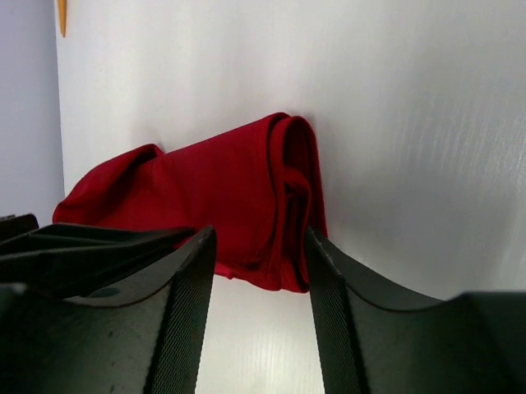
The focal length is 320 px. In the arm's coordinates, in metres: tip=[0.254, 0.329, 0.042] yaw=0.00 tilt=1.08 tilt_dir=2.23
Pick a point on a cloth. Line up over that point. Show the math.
Cloth: at (249, 180)
Where the gripper would land: (274, 232)
Offset right in the picture ≈ -0.019 m
Offset up in the picture ≈ 0.024 m
Picture right, in the arm's axes = (cos(yaw), sin(yaw)) = (cos(0.00), sin(0.00)) = (1.000, 0.000)
Picture up, in the arm's axes = (-sin(yaw), cos(yaw)) = (0.000, 1.000)
Move = offset right × picture right + offset up × picture up = -0.019 × (1.000, 0.000) + 0.024 × (0.000, 1.000) = (-0.019, 0.024) m
Goal = tip + move = (0.254, 0.329) + (-0.019, 0.024) = (0.235, 0.353) m
Length of the move = √((-0.019)² + 0.024²) = 0.031 m
Lined up before moving (within 0.02 m)? 0.031 ≥ 0.02, so no
